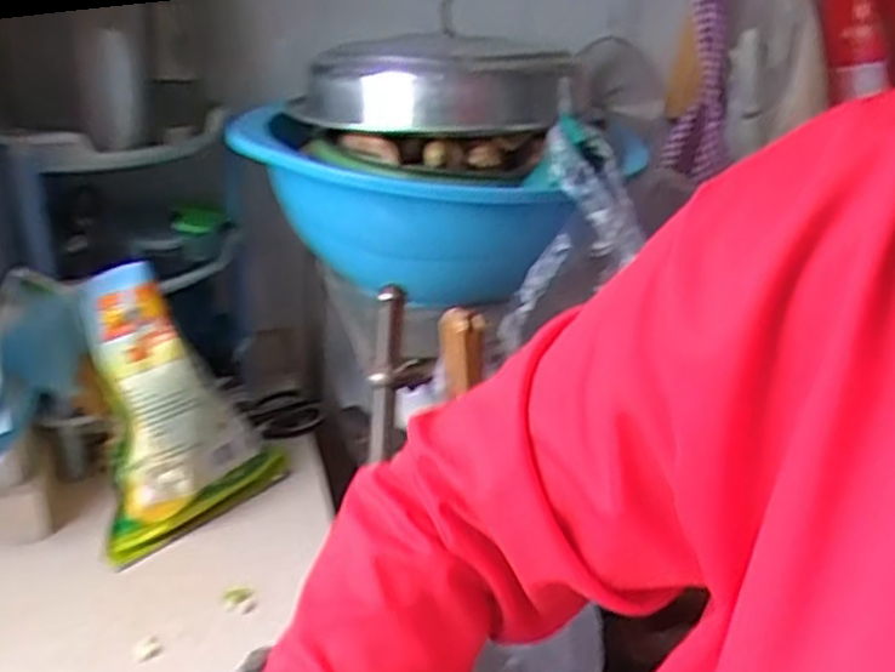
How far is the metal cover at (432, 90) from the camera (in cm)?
71.8
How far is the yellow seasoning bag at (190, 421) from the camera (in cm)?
73.2
